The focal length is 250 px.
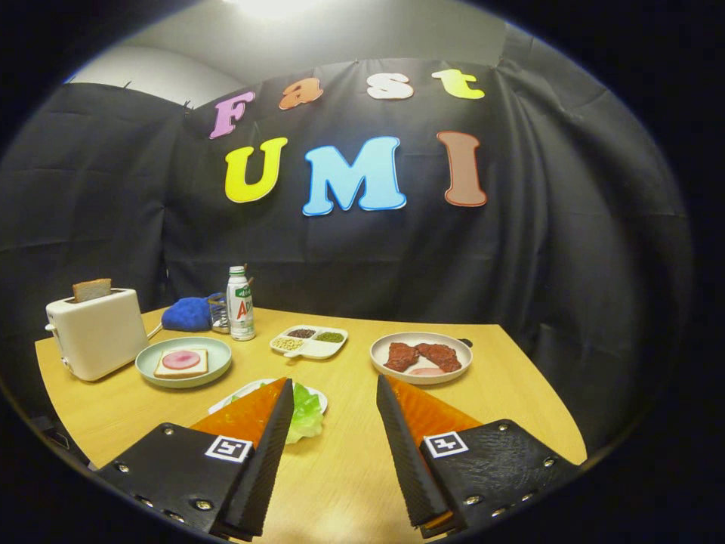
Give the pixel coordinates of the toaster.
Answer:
[98,332]

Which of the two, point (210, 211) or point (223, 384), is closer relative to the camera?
point (223, 384)

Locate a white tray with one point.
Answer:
[245, 391]

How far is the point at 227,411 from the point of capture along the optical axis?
0.276 feet

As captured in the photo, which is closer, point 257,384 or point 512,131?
point 257,384

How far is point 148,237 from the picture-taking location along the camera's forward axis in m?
0.912

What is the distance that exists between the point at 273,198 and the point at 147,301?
3.064ft

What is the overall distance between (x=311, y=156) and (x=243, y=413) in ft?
2.963

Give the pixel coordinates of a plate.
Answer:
[216, 366]

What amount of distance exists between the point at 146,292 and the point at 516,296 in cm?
162.0

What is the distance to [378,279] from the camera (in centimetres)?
76.9

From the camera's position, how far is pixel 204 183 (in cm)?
91.6

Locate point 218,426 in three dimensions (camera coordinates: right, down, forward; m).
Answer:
(-0.058, 0.074, 0.070)

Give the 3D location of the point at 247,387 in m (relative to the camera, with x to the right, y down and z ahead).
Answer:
(-0.176, 0.207, 0.316)

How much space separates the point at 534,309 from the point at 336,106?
3.552 ft

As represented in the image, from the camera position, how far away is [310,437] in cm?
22.7

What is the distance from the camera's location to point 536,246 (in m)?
0.623

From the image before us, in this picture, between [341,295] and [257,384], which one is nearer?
[257,384]

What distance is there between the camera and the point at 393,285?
29.97 inches

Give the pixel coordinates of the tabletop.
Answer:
(343, 483)

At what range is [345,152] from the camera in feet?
2.479
